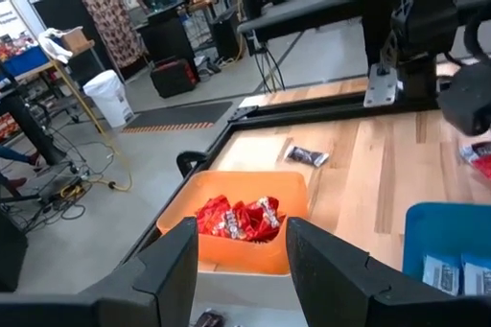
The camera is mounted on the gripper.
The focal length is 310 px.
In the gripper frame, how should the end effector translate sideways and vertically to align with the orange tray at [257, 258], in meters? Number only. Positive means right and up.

0.037, -0.152

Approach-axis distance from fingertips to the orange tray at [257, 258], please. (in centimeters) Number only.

20.1

